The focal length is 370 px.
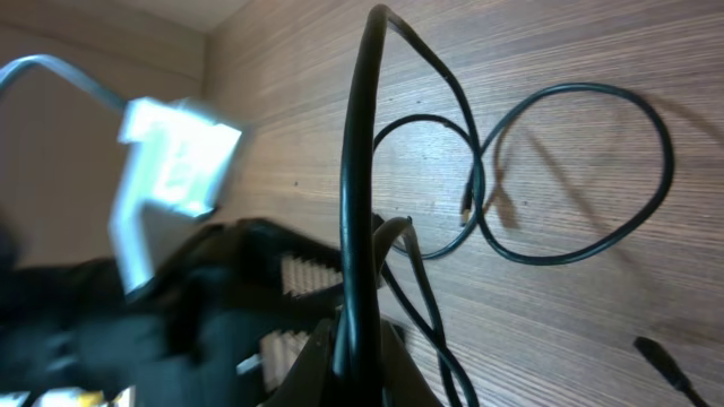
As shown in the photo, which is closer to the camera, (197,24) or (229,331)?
(229,331)

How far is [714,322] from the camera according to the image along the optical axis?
9.07 inches

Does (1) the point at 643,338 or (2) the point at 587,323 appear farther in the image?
(2) the point at 587,323

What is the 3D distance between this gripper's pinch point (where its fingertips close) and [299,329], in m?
0.045

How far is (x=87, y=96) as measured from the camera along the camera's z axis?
0.759m

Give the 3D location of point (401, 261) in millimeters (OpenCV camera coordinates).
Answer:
(49, 68, 421)

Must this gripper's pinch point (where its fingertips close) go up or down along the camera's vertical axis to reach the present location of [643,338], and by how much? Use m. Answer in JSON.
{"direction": "down", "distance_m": 0.061}

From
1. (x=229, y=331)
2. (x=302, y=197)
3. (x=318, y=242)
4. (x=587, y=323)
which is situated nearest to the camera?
(x=229, y=331)

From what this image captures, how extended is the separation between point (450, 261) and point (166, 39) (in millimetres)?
842

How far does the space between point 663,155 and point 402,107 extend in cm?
25.2

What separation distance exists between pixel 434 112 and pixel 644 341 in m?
0.268

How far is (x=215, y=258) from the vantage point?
155mm

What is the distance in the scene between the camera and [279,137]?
0.630m

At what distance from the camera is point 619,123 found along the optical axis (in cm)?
27.1

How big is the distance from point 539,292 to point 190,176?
0.287 m

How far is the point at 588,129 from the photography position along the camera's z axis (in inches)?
11.27

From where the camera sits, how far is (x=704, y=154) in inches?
9.33

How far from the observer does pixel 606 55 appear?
0.279 meters

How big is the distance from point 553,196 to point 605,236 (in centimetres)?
4.9

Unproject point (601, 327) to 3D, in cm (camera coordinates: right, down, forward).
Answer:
(18.4, 9.4, 27.4)

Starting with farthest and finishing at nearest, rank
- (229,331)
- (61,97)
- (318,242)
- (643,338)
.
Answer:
1. (61,97)
2. (643,338)
3. (318,242)
4. (229,331)

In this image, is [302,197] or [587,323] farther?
[302,197]

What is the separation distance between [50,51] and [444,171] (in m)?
0.816

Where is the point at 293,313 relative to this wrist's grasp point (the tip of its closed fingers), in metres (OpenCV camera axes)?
(-0.023, 0.006, 0.038)

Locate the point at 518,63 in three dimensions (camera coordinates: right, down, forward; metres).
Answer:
(0.145, -0.126, 0.330)

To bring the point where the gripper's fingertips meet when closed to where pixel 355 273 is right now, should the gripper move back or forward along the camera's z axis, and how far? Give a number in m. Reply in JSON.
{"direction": "back", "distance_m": 0.022}

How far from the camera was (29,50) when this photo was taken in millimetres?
697
